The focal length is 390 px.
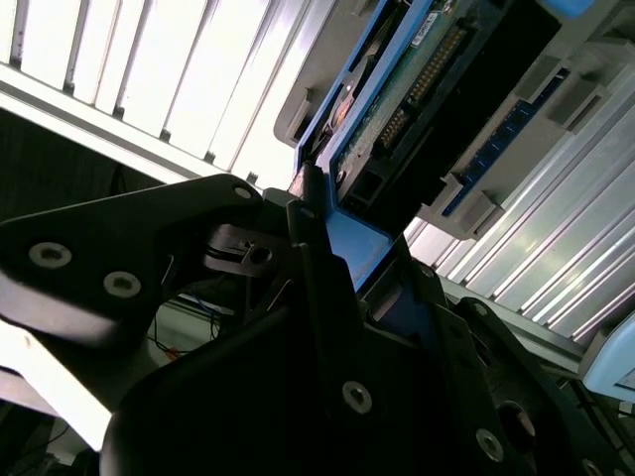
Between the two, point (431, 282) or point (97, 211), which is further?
point (431, 282)

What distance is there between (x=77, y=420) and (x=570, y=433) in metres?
0.102

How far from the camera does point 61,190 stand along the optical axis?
1240mm

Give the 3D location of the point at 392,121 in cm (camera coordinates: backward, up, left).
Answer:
(-12.7, 3.7, -2.5)

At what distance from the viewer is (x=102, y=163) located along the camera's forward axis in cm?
118.5

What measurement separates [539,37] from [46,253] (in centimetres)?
13.0

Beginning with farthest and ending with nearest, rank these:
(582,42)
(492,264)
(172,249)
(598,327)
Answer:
(598,327) > (492,264) > (582,42) > (172,249)

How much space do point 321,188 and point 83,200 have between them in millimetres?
1343

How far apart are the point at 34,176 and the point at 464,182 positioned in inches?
53.48

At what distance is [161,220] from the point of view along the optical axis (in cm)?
9.0

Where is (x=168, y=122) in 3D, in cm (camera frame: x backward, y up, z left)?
(-32.3, 9.3, 12.2)

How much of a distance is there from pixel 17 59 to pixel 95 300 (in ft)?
1.099

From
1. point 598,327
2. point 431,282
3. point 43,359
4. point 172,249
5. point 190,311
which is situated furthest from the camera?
point 190,311

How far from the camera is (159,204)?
0.095 meters

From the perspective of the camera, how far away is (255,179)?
34.8 centimetres

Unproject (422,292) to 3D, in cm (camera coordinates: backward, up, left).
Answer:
(-11.6, -1.7, -3.1)

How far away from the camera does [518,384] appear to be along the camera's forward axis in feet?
0.341

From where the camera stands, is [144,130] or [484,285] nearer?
[144,130]

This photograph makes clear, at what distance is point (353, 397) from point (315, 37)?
0.920ft

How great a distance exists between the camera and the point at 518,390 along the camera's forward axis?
4.06 inches

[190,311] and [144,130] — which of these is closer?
[144,130]

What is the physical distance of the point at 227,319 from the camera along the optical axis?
119.4 cm

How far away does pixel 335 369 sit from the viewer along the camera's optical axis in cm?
7.1
